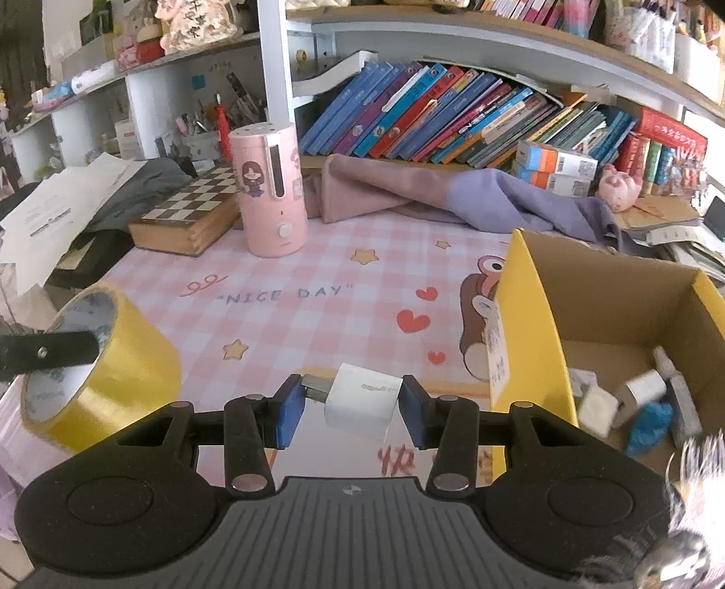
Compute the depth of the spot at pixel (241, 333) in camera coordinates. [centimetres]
Roughly 34 centimeters.

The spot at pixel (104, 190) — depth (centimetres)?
Roughly 52 centimeters.

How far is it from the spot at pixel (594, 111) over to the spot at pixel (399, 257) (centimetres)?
That's roughly 49 centimeters.

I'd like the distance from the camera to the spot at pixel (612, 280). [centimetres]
Roughly 26 centimeters.

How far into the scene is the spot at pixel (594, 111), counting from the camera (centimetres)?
Close to 47 centimeters.

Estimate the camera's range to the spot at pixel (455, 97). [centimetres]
Approximately 52 centimeters.

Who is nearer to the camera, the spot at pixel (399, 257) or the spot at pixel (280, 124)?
Pretty sure it's the spot at pixel (280, 124).

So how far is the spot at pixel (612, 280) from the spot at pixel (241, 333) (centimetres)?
Looks like 37 centimeters.

